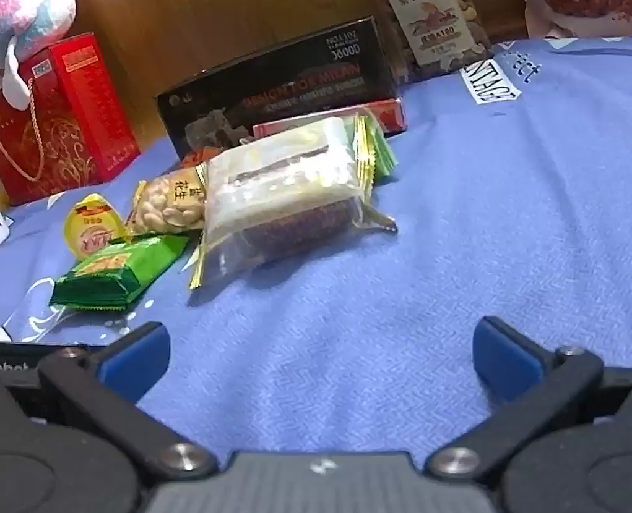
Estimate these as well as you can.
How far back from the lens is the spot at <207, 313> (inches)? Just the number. 8.7
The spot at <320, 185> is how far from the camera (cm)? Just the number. 21.7
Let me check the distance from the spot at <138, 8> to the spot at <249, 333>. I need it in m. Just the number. 0.544
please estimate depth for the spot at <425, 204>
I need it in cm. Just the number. 22.5
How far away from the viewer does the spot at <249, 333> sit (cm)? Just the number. 19.7
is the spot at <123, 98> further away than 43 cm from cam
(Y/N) Y
